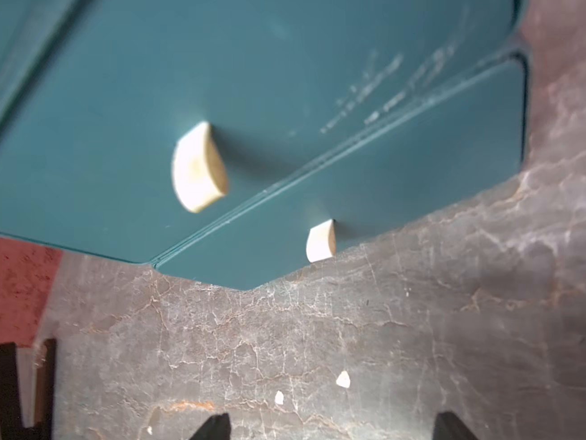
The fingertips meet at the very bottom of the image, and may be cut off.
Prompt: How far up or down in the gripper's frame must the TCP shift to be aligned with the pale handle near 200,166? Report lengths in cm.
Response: 7.2 cm up

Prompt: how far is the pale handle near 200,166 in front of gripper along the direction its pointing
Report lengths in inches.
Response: About 1.0 in

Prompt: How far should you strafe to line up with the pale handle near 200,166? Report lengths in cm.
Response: 3.7 cm to the left

